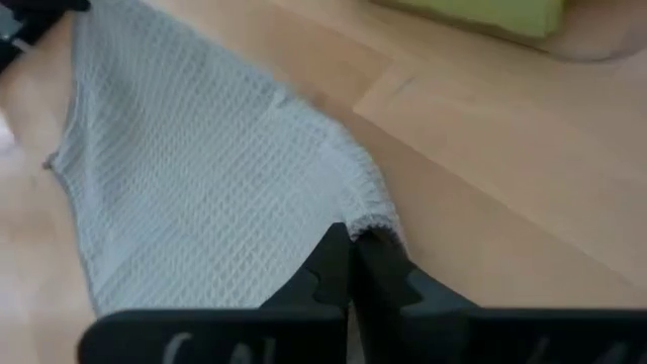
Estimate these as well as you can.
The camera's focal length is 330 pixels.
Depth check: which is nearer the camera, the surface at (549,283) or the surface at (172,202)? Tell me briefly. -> Closer: the surface at (549,283)
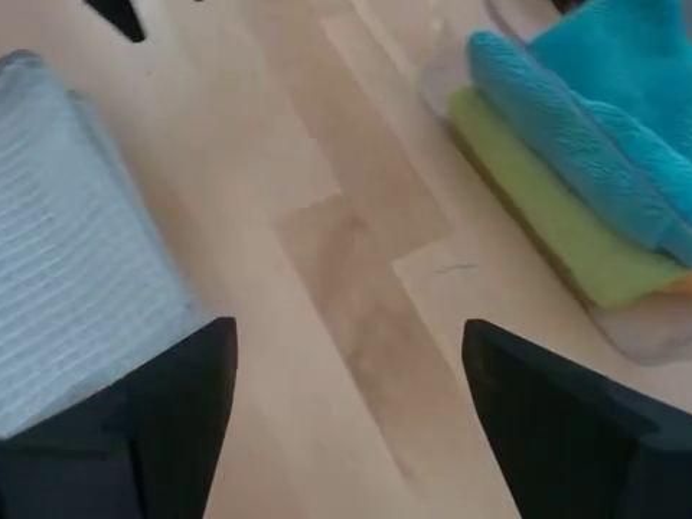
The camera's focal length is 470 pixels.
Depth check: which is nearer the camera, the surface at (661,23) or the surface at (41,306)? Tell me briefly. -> Closer: the surface at (41,306)
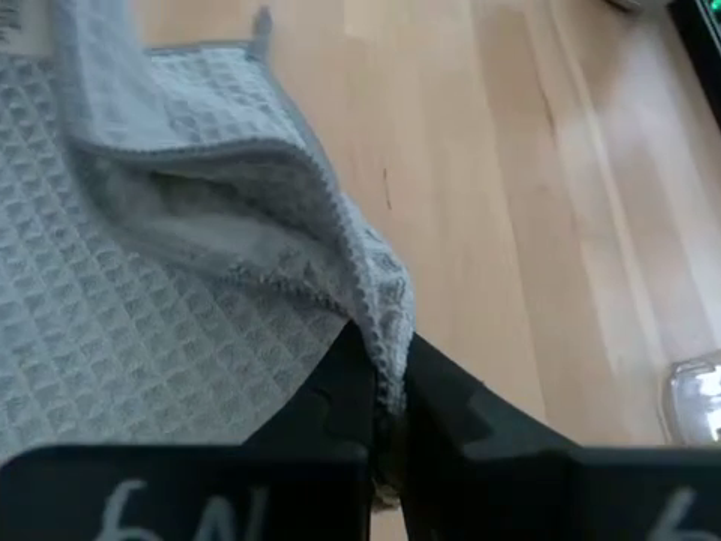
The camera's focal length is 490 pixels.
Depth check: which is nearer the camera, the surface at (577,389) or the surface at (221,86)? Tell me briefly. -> Closer: the surface at (221,86)
